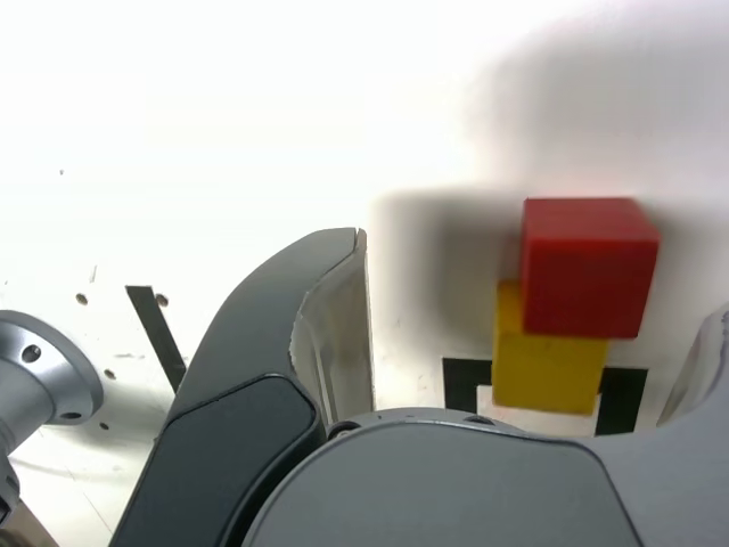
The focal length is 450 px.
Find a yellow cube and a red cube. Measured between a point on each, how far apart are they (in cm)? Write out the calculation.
Yellow cube: pixel (542, 373), depth ≈ 17.9 cm
Red cube: pixel (588, 250), depth ≈ 14.9 cm
Offset across the image ≈ 4.8 cm
Depth offset = 17.9 - 14.9 = 3.0 cm
Straight-line distance = sqrt(offset across the image^2 + depth offset^2) = sqrt(4.8^2 + 3.0^2) = 5.7 cm
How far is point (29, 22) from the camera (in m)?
0.202
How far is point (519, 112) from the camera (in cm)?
16.9
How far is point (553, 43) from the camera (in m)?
0.155
